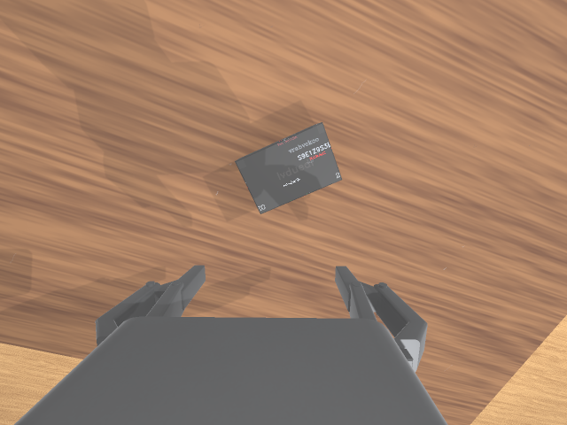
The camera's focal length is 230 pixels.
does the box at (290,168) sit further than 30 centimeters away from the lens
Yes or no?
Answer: no
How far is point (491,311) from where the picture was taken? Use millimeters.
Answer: 248 millimeters
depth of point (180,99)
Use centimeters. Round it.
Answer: 17 centimeters
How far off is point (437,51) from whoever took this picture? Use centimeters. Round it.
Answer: 17 centimeters
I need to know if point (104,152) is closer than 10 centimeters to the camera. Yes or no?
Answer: no
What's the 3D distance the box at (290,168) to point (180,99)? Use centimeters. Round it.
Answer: 10 centimeters
